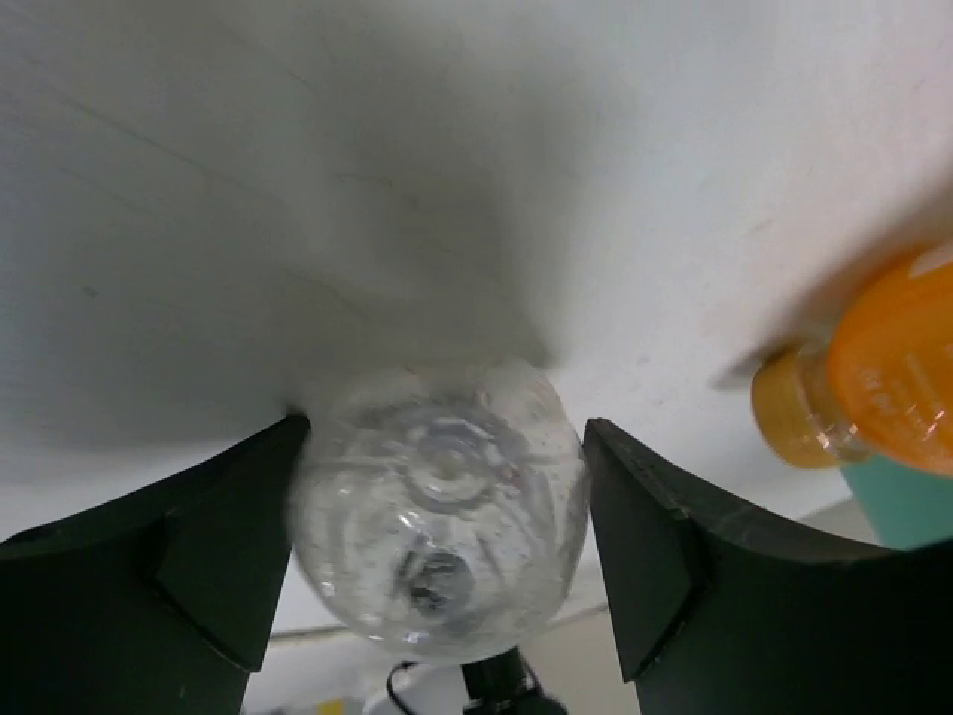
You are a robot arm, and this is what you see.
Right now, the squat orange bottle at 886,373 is 114 mm from the gripper tips.
